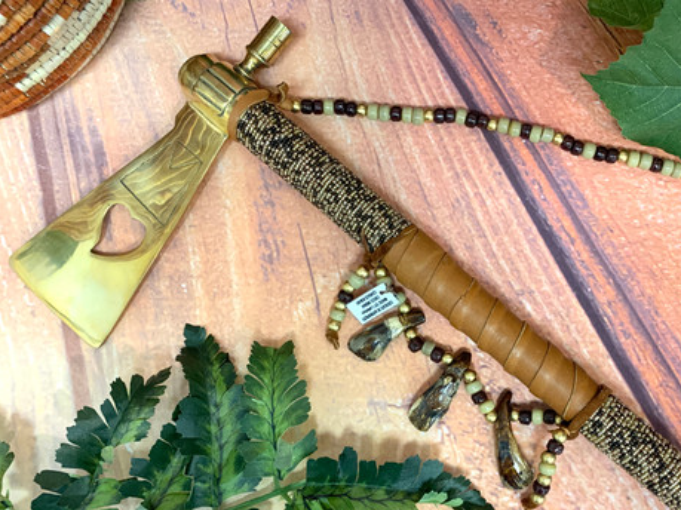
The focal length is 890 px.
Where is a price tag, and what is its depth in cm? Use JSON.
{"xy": [373, 303], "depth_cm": 51.1}
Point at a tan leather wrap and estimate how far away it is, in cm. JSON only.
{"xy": [488, 322], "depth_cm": 48.6}
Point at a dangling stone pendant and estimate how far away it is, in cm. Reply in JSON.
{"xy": [509, 446], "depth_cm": 49.7}
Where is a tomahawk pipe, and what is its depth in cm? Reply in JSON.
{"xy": [410, 261], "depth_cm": 49.1}
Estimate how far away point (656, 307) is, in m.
0.52
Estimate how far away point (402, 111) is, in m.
0.53
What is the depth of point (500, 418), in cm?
50.5
